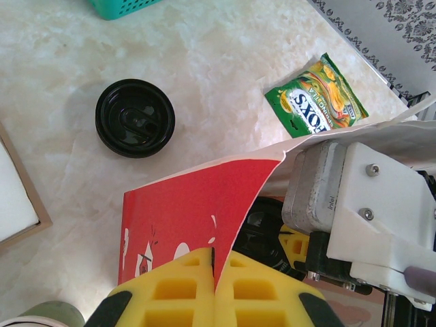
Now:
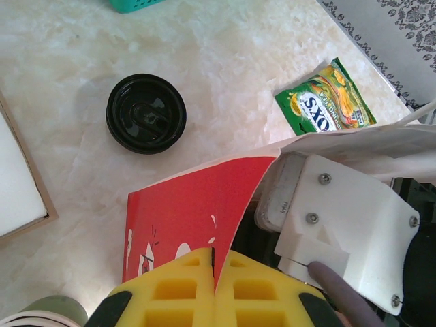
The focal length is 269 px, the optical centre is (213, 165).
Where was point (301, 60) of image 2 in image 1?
[290, 58]
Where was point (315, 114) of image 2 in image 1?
[306, 110]
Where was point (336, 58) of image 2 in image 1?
[325, 54]
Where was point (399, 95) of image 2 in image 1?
[392, 87]
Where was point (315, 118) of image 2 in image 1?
[305, 115]
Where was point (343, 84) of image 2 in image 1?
[332, 79]
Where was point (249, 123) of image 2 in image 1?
[240, 122]
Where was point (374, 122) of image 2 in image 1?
[366, 115]
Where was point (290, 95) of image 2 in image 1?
[279, 92]
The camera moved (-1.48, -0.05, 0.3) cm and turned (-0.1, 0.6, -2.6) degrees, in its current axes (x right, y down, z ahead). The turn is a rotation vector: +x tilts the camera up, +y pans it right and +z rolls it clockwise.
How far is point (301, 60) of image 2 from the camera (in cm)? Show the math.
Same point in image 1: (290, 58)
Lens distortion: small
With the camera's turn undone = (290, 58) rotated by (0.1, -0.6, 2.6) degrees = (292, 61)
Disparity in x = 292 − 301 = -9 px, too small to triangulate
Depth by eye ≈ 46.7 cm
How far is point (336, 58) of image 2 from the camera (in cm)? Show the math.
Same point in image 1: (325, 54)
Lens distortion: small
With the camera's turn undone = (325, 54) rotated by (0.1, -0.6, 2.6) degrees = (327, 59)
Disparity in x = 327 − 336 = -9 px, too small to triangulate
Depth by eye ≈ 47.6 cm
